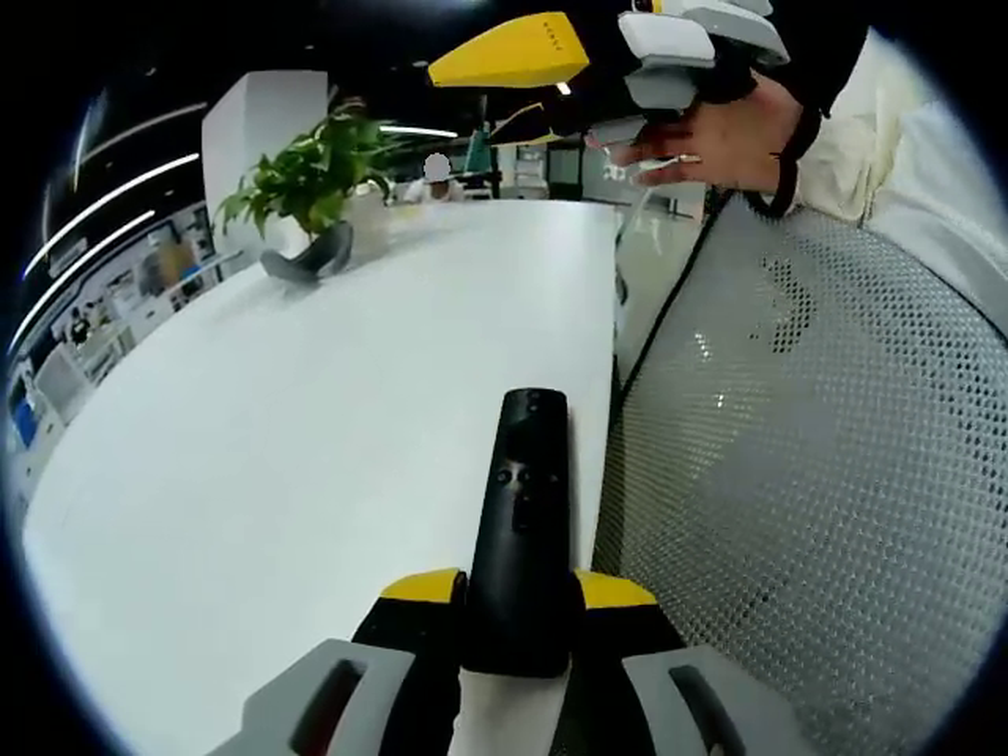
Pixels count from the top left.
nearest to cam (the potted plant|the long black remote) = long black remote
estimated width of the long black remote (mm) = 34
